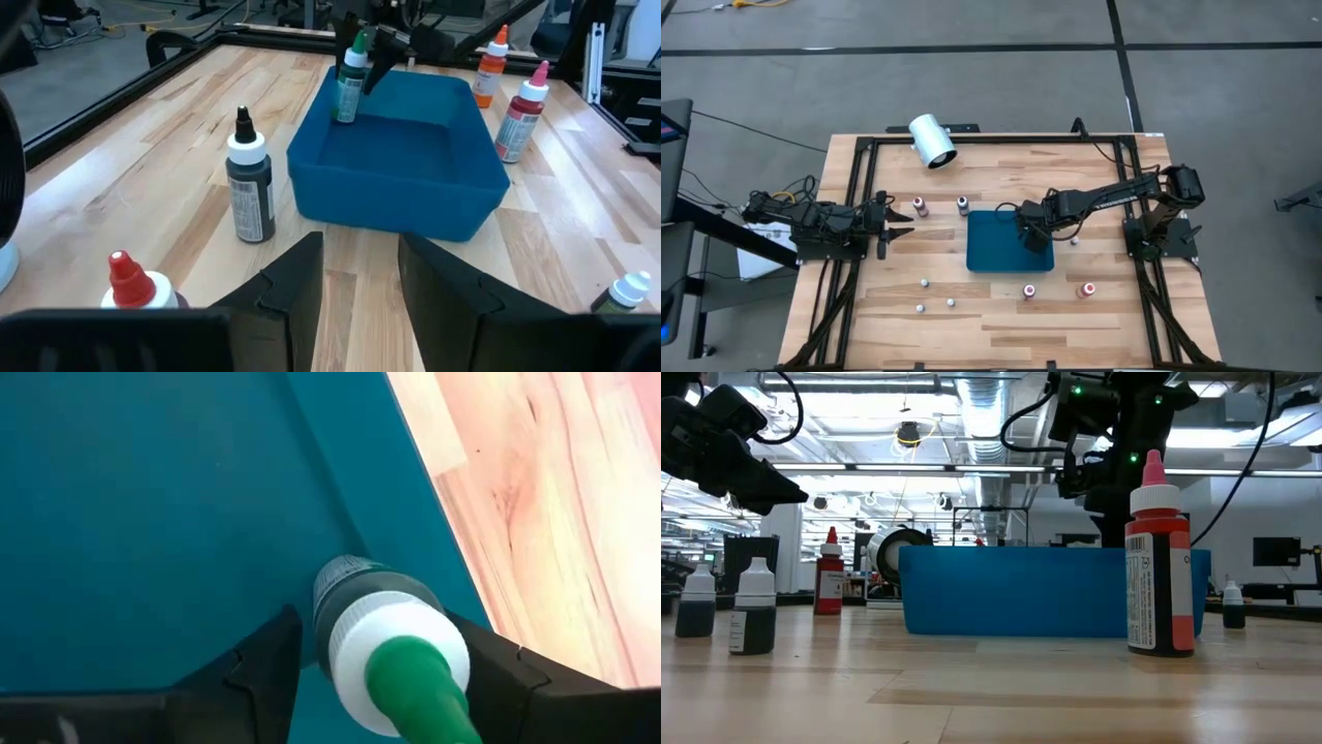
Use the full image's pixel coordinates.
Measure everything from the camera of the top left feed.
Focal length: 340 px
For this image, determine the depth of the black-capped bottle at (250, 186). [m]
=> Approximately 0.256 m
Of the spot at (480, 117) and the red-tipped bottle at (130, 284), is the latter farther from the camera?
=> No
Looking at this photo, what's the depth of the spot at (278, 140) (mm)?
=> Approximately 429 mm
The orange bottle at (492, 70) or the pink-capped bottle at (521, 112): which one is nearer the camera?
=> The pink-capped bottle
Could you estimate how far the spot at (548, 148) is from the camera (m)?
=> Approximately 0.445 m
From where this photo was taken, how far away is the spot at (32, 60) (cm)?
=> Approximately 264.8 cm
